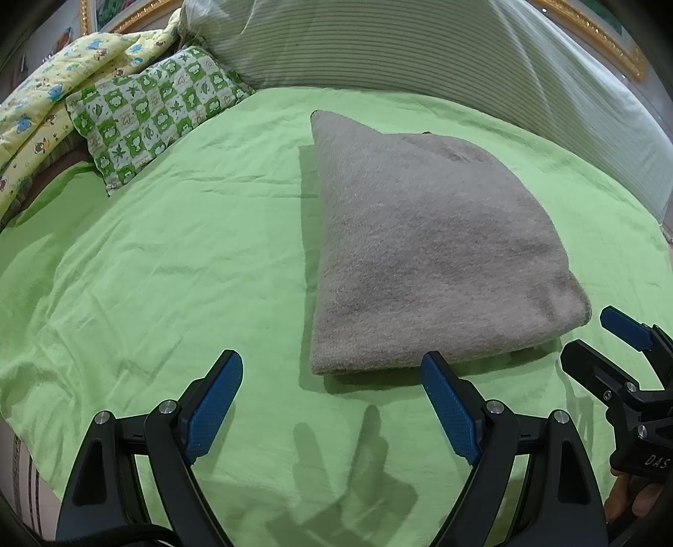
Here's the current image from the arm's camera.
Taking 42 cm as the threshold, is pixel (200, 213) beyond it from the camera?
No.
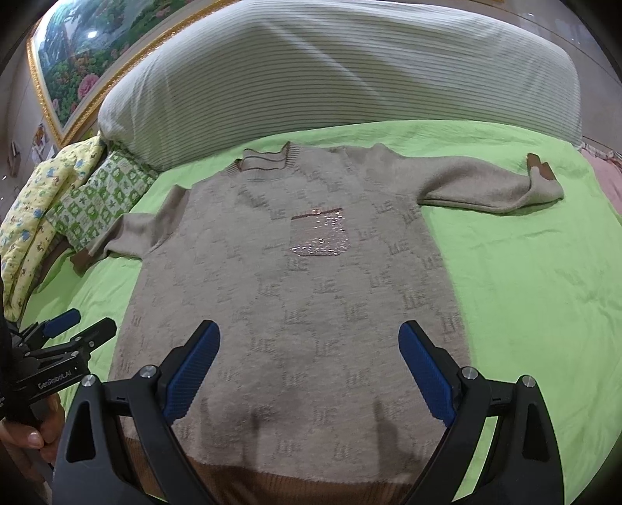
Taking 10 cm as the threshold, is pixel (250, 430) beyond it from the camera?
Yes.
